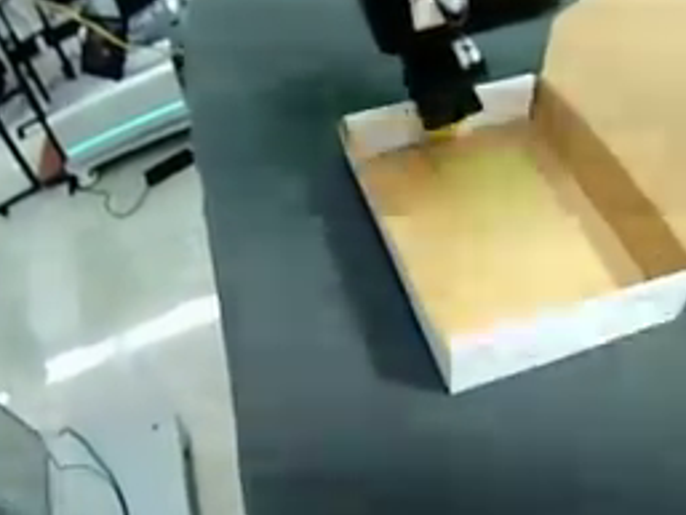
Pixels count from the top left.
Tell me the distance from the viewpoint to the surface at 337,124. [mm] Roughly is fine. 437
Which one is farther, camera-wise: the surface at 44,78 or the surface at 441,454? surface at 44,78
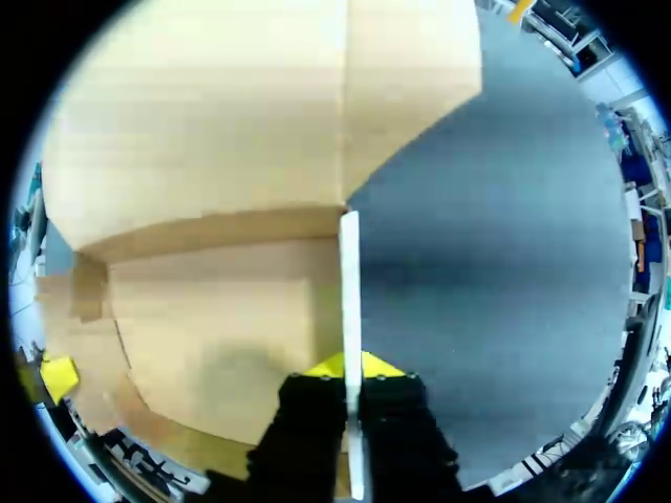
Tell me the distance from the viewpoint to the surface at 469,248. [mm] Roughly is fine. 108
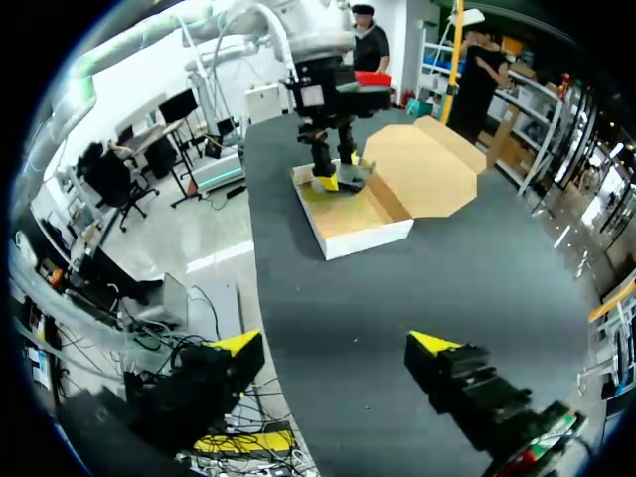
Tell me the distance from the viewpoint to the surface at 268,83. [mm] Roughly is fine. 2234
